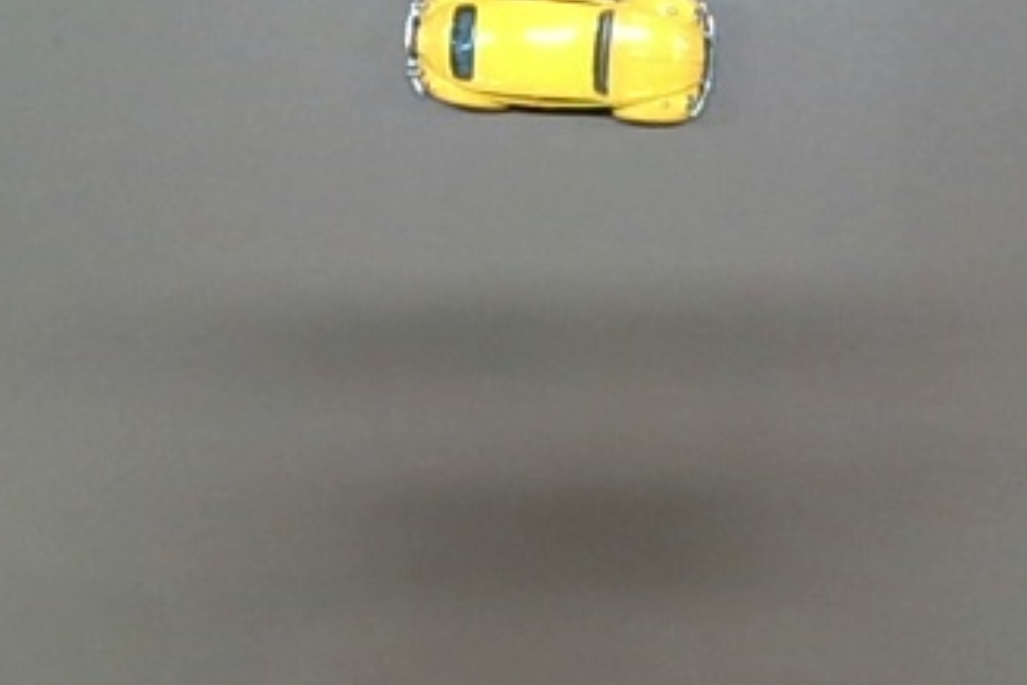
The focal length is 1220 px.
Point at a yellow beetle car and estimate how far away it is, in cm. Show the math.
Position in the image: (494, 45)
Edge pixels: (405, 42), (712, 60)
Span in the image = √((712 − 405)² + (60 − 42)²) = 308 px
Real span ≈ 11.3 cm
Distance = focal length × real span / span in the image = 1220 × 11.3 / 308 = 44.8 cm
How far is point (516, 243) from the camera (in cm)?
47.5
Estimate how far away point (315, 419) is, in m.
0.49
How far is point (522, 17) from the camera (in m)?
0.43
